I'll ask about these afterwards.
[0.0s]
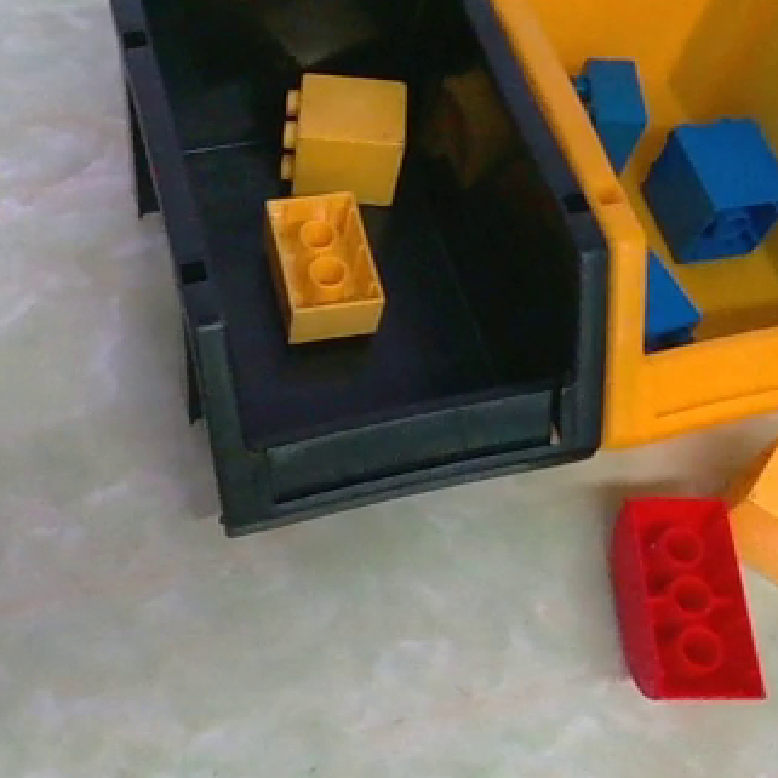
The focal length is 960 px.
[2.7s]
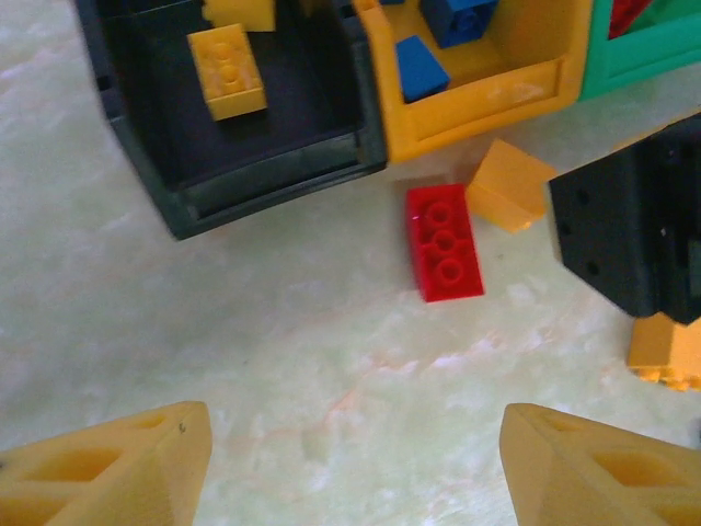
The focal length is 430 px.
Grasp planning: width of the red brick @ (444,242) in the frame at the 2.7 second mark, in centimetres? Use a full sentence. In reality, the red brick @ (444,242) in the frame at the 2.7 second mark is 3.5 centimeters wide.
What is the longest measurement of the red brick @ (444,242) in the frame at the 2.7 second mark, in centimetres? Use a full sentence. In the real world, the longest dimension of the red brick @ (444,242) in the frame at the 2.7 second mark is about 6.4 centimeters.
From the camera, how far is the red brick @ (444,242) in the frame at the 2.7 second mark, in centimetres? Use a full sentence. Along the camera's viewing axis, the red brick @ (444,242) in the frame at the 2.7 second mark is 23.6 centimeters out.
